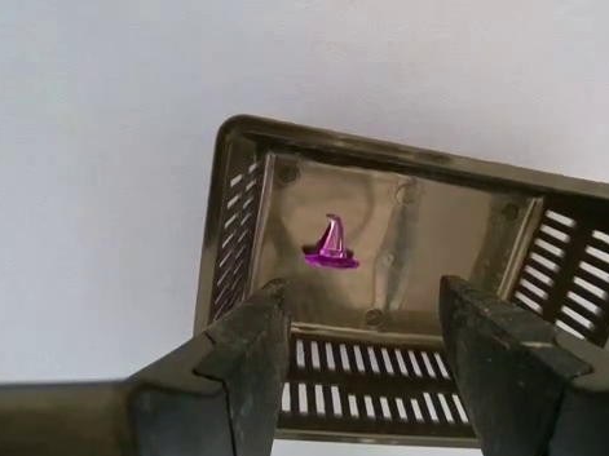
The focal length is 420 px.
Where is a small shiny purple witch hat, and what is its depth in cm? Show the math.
Position in the image: (327, 253)
Endpoints: (304, 257), (343, 240)
Size in pixels = √((343 − 304)² + (257 − 240)²) = 43 px
Actual size ≈ 1.8 cm
Distance = focal length × actual size / size in pixels = 420 × 1.8 / 43 = 17.6 cm
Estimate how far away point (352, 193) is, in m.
0.177
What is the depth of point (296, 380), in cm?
17.2
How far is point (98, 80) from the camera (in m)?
0.156
